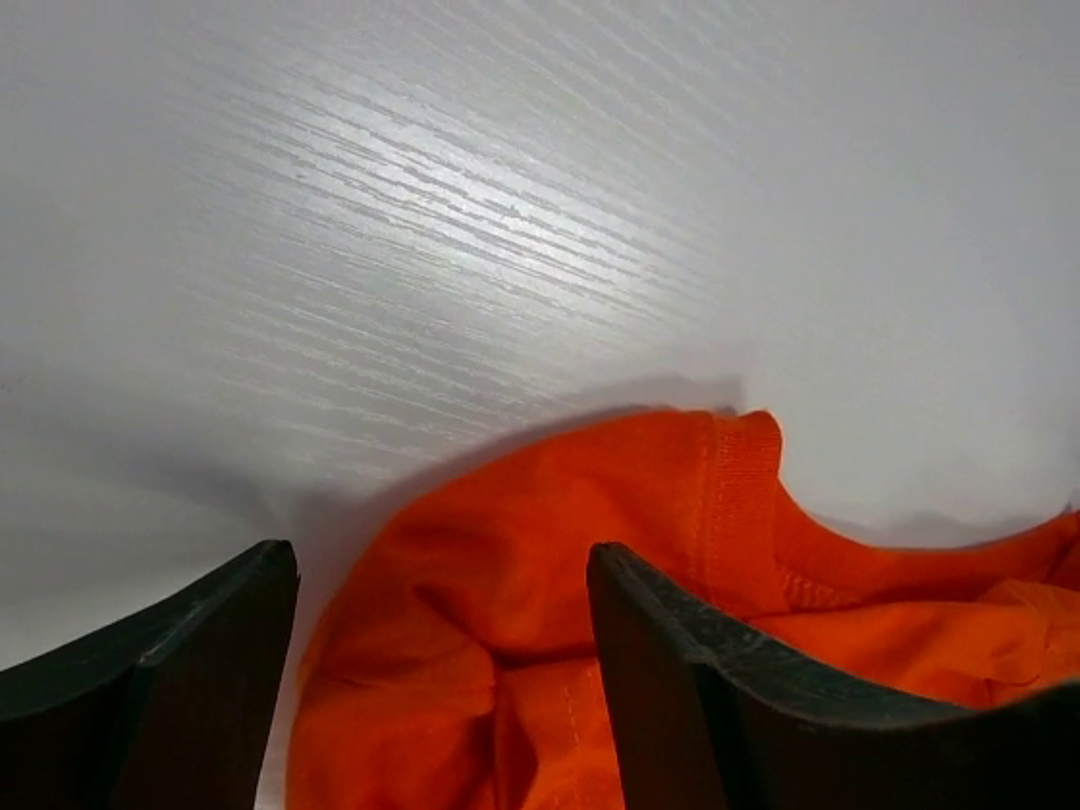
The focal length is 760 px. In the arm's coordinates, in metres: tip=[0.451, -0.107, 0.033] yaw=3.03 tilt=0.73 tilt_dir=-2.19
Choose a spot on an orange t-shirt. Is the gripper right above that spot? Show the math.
Orange t-shirt: pixel (456, 791)
Spot straight below the gripper: (423, 541)
Error right in the image ~ 0.007 m
Error up in the image ~ -0.065 m
Image right, in the arm's axes = (cos(yaw), sin(yaw)) = (cos(3.03), sin(3.03)) = (-0.994, 0.111)
Image up, in the arm's axes = (-sin(yaw), cos(yaw)) = (-0.111, -0.994)
Move = error right * image right + error up * image up = 0.007 * (-0.994, 0.111) + (-0.065) * (-0.111, -0.994) = (0.000, 0.065) m
Target = tip + move = (0.451, -0.107) + (0.000, 0.065) = (0.451, -0.042) m
Distance to move = sqrt(0.000**2 + 0.065**2) = 0.065 m
Lined up (within 0.02 m)? 0.065 >= 0.02, so no
